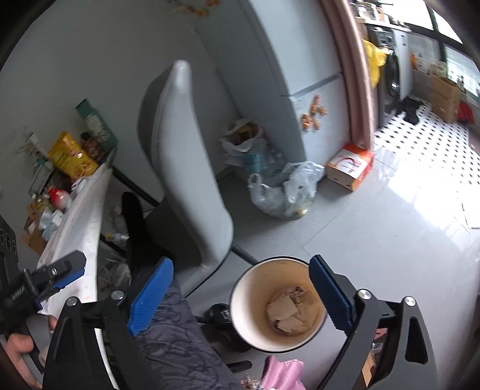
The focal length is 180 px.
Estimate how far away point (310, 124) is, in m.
0.744
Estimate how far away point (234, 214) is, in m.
1.125
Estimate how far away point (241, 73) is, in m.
0.746
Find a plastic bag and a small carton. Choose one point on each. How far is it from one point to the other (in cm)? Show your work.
Plastic bag: at (289, 195), depth ≈ 81.7 cm
Small carton: at (352, 163), depth ≈ 87.7 cm
Offset in the image plane ≈ 45.4 cm
Depth offset = 87.7 − 81.7 = 6.0 cm
Straight-line distance = √(offset in the image plane² + depth offset²) = √(45.4² + 6.0²) = 45.8 cm
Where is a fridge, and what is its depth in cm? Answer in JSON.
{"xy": [274, 53], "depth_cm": 49.2}
